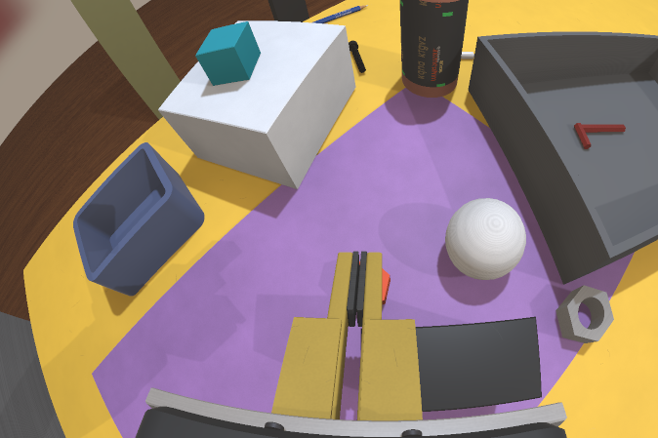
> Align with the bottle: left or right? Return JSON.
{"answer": "right"}
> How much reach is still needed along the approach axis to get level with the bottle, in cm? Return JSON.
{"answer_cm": 18}
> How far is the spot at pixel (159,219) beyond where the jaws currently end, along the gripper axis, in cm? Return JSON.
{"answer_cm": 8}
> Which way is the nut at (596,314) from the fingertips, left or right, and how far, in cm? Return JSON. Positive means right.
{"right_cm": 18}
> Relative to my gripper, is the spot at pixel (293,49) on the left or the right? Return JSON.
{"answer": "left"}
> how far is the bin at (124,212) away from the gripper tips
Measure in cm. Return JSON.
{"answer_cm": 30}
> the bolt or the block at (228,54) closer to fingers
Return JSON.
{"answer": "block"}
